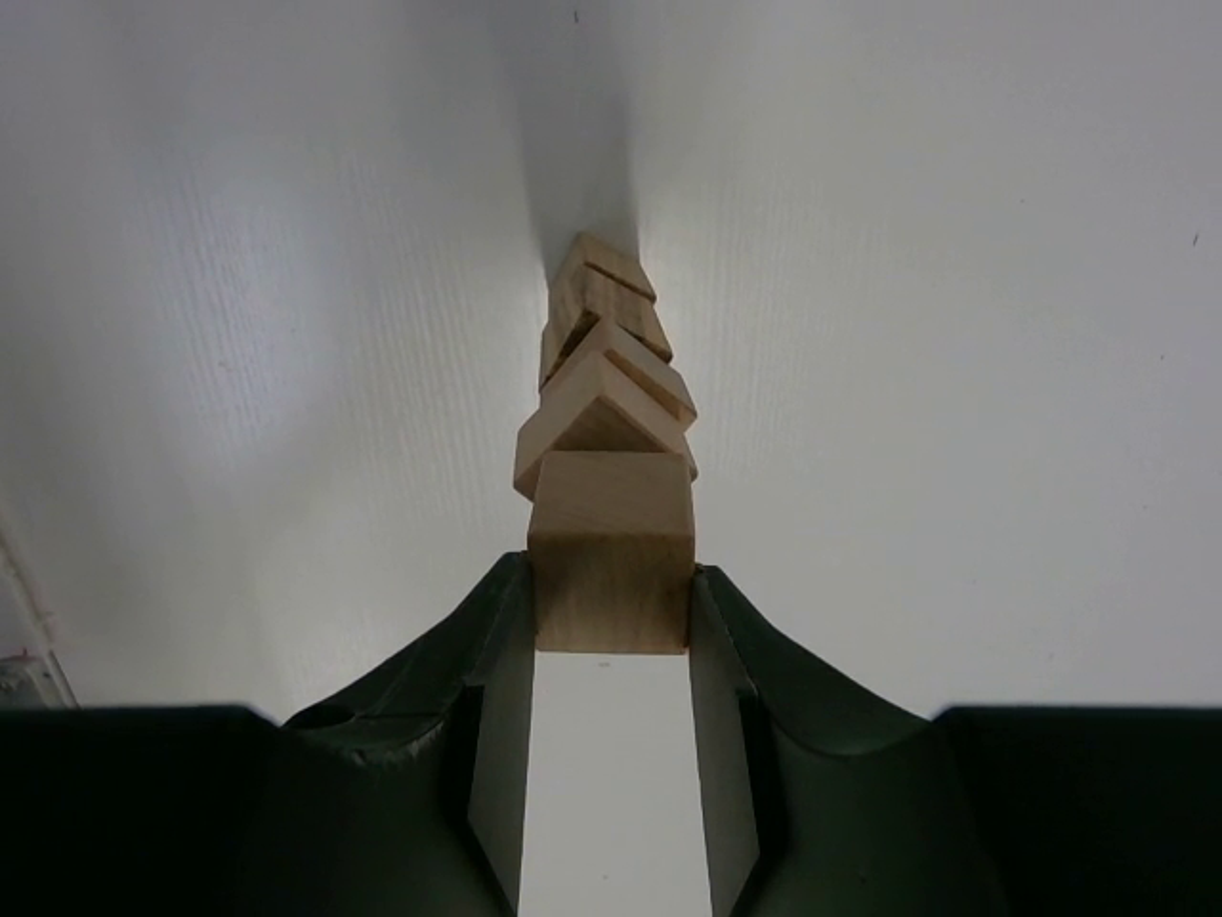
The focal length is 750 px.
(1) Does the tan wood block @ (613,524) measure less than 50 millimetres from side to side?
Solution: Yes.
(2) depth from camera for the tan wood block @ (613,524)
[millimetres]
Solution: 136
(3) How far is the wooden cube @ (608,339) from me, looking through this camera in millimetres?
Solution: 192
